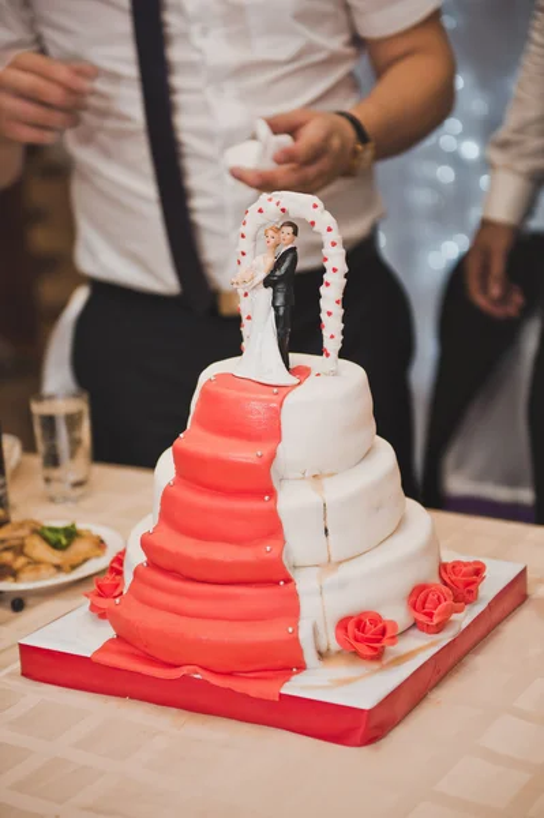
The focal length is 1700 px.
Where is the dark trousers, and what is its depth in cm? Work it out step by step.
Pixel: (180, 344)
Endpoints: (77, 374), (412, 338)
Apparent size = sqrt((412 - 77)^2 + (374 - 338)^2) = 337 px
Real size ≈ 45.1 cm
Depth = focal length * real size / apparent size = 1700 * 45.1 / 337 = 227.5 cm
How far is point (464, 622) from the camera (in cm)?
156.2
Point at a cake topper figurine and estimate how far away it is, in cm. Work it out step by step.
Pixel: (280, 285)
Endpoints: (277, 385), (291, 191)
Apparent size = sqrt((291 - 277)^2 + (385 - 191)^2) = 195 px
Real size ≈ 17.6 cm
Depth = focal length * real size / apparent size = 1700 * 17.6 / 195 = 153.4 cm
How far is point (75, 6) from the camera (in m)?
2.13
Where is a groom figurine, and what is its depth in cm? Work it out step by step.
Pixel: (284, 285)
Endpoints: (286, 221), (286, 370)
Apparent size = 370 - 221 = 149 px
Real size ≈ 13.4 cm
Depth = focal length * real size / apparent size = 1700 * 13.4 / 149 = 152.9 cm
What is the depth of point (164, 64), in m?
2.08
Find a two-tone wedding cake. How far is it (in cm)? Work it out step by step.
Pixel: (281, 540)
Endpoints: (265, 724), (314, 197)
Apparent size = sqrt((314 - 265)^2 + (724 - 197)^2) = 529 px
Real size ≈ 47.0 cm
Depth = focal length * real size / apparent size = 1700 * 47.0 / 529 = 151.0 cm
